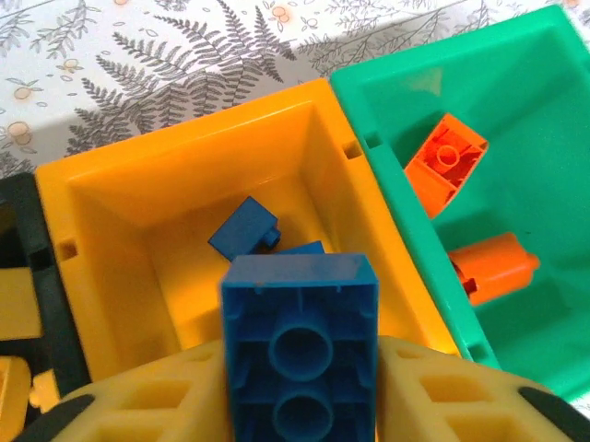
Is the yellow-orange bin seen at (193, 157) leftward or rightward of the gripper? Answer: Left.
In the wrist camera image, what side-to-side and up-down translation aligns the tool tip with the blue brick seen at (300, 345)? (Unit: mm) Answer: 1 mm left / 11 mm up.
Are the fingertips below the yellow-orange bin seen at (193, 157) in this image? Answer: Yes.
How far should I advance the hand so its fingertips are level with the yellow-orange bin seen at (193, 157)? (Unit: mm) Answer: Around 76 mm.
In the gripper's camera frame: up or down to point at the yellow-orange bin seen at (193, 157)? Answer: Up.
